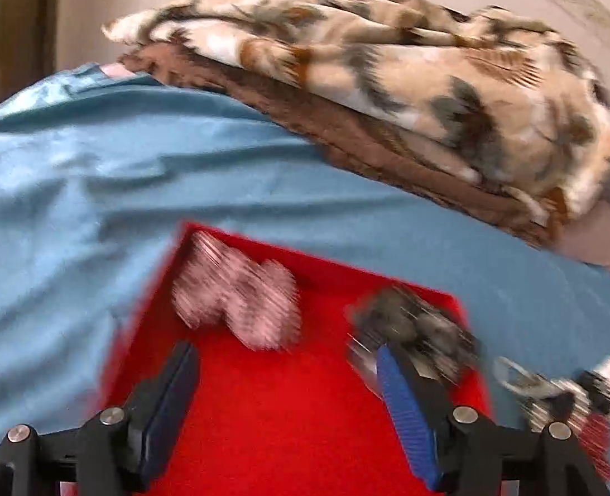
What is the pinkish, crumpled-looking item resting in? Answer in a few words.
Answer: In the red tray
How far from the camera would you say the spot at pixel (570, 155) is, in m? Round it.
Answer: 0.44 m
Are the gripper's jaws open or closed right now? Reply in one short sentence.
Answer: The gripper is open.
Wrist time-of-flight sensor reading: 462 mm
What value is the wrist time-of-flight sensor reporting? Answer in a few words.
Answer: 462 mm
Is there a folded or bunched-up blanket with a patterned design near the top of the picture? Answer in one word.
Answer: Yes
